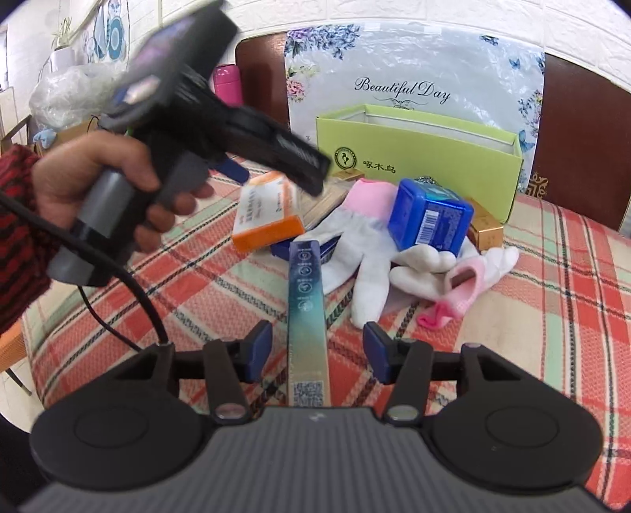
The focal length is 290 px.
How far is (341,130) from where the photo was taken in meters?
0.37

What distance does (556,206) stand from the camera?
345 millimetres

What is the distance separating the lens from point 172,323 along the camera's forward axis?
21.4 cm

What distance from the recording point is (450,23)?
0.33m

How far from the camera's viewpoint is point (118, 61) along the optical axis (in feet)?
2.78

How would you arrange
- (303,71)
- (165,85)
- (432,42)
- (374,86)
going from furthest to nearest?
(303,71), (374,86), (432,42), (165,85)

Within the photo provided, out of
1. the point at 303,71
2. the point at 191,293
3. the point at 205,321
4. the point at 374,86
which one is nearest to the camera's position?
the point at 205,321

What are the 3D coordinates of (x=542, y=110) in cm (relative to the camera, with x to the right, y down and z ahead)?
(34.9, -22.4, 30.9)

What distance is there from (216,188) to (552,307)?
45.7cm

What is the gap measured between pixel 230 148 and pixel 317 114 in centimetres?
42.9

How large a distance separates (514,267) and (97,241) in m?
0.35

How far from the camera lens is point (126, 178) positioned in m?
0.14

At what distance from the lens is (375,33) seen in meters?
0.39

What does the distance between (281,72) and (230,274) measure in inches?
19.18

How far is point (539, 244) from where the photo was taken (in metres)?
0.28

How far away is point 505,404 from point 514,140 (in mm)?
460

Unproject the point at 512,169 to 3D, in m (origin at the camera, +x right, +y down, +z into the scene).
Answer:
(0.220, -0.096, 0.264)

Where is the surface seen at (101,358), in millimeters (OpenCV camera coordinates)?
(-174, 84, 180)

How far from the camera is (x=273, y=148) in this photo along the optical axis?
16.9 centimetres

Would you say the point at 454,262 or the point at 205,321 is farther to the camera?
the point at 205,321

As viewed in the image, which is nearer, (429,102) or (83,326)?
(83,326)

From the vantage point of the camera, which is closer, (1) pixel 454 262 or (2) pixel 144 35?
(1) pixel 454 262

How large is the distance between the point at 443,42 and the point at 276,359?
0.49 meters
